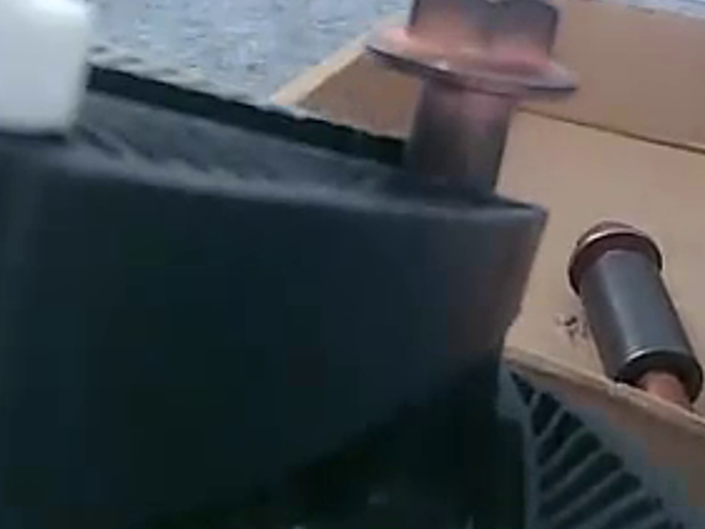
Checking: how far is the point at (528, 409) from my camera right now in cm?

11.2 centimeters from the camera.

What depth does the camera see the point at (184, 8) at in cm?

Its depth is about 42.1 centimeters.

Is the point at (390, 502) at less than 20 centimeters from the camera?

Yes

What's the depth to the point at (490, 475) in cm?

Roughly 11.7 centimeters.

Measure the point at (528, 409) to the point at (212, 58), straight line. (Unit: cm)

Somewhere around 29.5 centimeters.

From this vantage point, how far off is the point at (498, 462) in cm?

The point at (498, 462) sits about 11.5 centimeters away.

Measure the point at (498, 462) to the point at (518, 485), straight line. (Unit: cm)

Just about 0.6 centimeters.

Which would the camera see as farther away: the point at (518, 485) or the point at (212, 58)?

I think the point at (212, 58).

